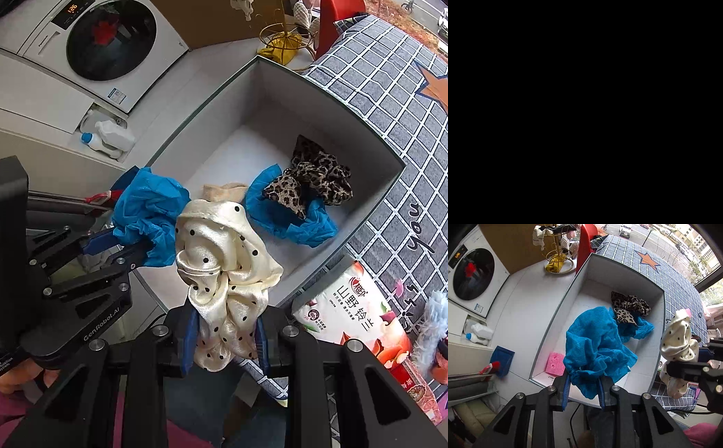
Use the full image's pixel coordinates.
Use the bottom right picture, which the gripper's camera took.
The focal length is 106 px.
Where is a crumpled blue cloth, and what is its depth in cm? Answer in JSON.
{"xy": [595, 348], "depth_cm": 9.0}
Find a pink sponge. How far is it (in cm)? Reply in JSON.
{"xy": [554, 364], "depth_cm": 20.9}
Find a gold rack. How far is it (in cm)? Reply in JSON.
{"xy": [557, 256], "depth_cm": 77.6}
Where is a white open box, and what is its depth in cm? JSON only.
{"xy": [557, 313], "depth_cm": 16.0}
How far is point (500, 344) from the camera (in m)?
0.759
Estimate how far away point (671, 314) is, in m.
0.279
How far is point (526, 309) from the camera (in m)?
0.811
